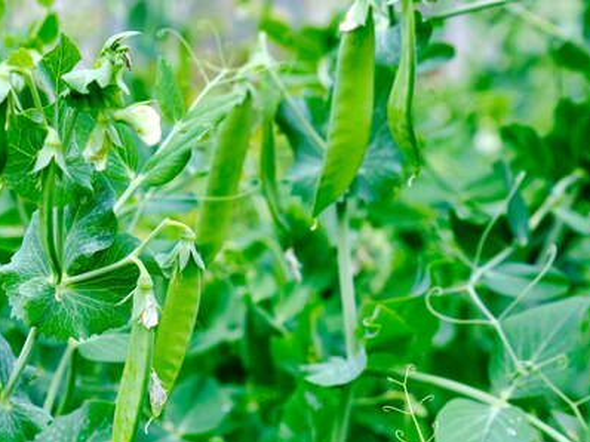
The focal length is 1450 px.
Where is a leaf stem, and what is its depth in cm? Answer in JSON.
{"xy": [20, 365], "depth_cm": 50.2}
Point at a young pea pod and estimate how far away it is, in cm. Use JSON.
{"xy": [134, 377], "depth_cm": 47.3}
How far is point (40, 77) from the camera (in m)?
0.472
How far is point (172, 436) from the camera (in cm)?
64.1
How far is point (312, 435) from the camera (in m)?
0.616
